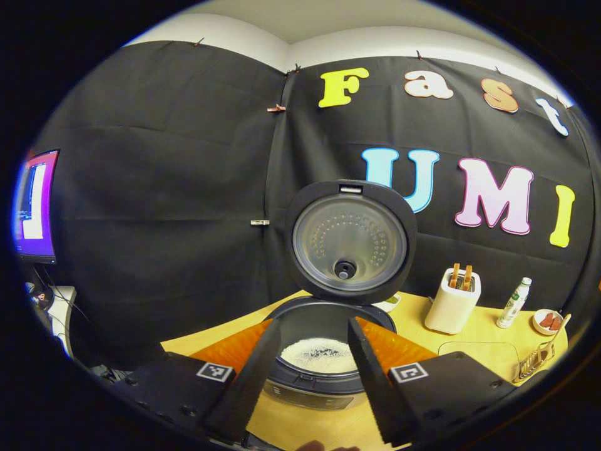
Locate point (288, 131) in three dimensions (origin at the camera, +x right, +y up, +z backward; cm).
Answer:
(-7.6, 58.6, -99.6)

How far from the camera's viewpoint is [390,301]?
23.04 inches

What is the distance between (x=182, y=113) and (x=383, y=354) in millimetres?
962

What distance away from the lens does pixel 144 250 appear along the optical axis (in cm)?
57.7

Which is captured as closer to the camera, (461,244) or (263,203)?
(461,244)

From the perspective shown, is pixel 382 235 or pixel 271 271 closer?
pixel 382 235

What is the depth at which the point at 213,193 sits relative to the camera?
0.797 meters

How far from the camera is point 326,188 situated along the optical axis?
11.79 inches

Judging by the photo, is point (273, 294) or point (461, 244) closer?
point (461, 244)

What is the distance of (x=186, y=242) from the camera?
28.43 inches

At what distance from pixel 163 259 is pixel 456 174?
47.04 inches

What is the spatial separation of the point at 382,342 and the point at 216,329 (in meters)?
0.486

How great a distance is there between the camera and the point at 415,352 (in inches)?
2.92

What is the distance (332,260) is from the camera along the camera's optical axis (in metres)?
0.369

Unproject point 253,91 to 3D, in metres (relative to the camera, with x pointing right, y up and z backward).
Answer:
(-0.272, 0.823, -0.840)

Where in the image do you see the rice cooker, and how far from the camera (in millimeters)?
(328, 351), 323 millimeters

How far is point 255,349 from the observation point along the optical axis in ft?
0.307

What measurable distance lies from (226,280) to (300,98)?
1.191 metres
